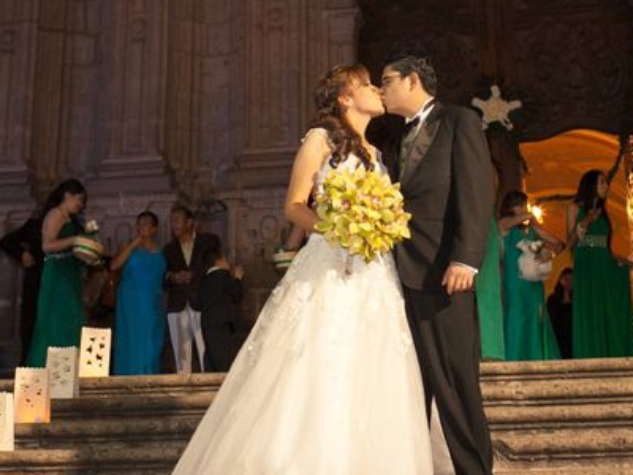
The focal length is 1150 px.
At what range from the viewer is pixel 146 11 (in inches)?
521

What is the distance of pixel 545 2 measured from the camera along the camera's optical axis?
13372mm

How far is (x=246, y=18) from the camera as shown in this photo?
13.3 meters

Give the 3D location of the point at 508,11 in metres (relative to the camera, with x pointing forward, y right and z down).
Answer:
(13.37, 2.23, -2.61)

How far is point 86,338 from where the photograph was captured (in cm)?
820

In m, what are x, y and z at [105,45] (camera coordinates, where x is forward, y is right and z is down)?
(13.53, -2.45, -2.23)

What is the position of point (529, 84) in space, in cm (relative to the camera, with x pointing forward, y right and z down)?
(1308, 242, -174)

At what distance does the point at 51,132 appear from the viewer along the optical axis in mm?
13229

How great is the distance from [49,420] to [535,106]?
762 cm

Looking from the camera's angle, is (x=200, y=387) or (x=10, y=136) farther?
(x=10, y=136)

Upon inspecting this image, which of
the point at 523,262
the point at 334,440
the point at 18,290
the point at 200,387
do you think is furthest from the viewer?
the point at 18,290

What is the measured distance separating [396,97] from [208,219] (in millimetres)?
7346

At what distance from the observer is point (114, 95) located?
13.0 meters

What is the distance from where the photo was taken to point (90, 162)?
13124 mm

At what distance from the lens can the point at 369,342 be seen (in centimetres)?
502

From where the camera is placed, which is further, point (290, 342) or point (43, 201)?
point (43, 201)

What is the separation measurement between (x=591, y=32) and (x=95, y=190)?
585cm

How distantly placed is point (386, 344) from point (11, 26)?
31.7 ft

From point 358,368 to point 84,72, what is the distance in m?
9.38

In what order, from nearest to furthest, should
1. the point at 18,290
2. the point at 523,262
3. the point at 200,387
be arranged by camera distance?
the point at 200,387
the point at 523,262
the point at 18,290

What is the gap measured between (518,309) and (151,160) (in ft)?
15.0

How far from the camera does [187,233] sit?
35.8ft
